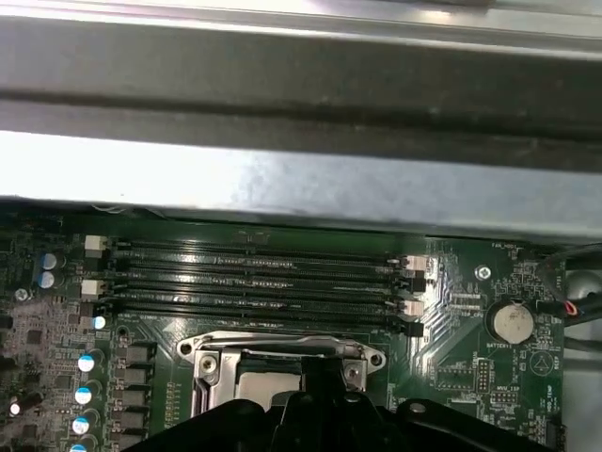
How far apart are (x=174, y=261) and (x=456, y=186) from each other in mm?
166

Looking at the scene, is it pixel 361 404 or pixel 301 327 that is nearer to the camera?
pixel 361 404

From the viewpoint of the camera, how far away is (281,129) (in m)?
0.039

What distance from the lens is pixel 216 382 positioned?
178 millimetres

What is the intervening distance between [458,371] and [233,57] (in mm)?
193

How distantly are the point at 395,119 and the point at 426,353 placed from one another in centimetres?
17.3

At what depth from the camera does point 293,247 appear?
18.6cm

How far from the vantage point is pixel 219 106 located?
38 mm

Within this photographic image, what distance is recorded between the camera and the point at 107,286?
17.2 centimetres

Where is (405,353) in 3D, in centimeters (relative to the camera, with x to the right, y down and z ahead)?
(5.3, 6.1, 18.6)

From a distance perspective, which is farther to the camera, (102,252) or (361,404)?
(102,252)

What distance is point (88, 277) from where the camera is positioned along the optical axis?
0.170 metres

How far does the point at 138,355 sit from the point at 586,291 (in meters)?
0.237

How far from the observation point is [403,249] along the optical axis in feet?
0.614

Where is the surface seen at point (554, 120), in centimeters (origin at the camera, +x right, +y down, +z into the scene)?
(2.7, -1.1, 3.8)

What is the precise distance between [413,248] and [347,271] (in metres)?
0.036

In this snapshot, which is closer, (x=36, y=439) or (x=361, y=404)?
(x=361, y=404)

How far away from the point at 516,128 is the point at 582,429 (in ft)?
0.783

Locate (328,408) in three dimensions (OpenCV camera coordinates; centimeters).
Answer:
(0.9, 5.5, 11.4)

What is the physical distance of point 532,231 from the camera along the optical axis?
0.130 ft

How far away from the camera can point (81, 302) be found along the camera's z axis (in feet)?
0.545
